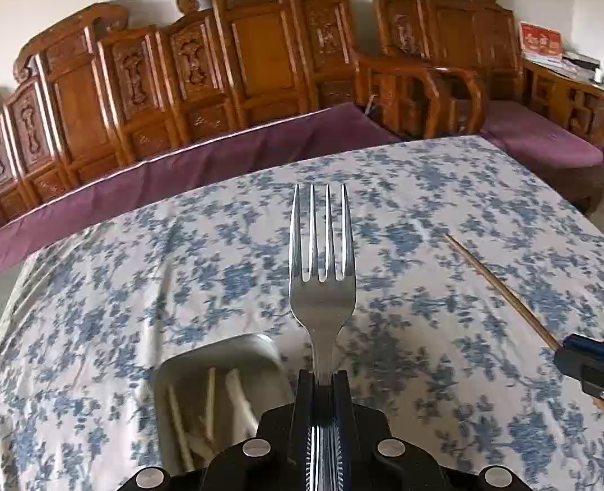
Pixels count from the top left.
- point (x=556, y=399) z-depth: 0.25 meters.
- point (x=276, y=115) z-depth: 1.20 meters.
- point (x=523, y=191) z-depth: 0.52 meters.
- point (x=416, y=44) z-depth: 1.16 meters.
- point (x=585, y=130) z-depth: 0.97 meters.
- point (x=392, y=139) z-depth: 0.95 meters.
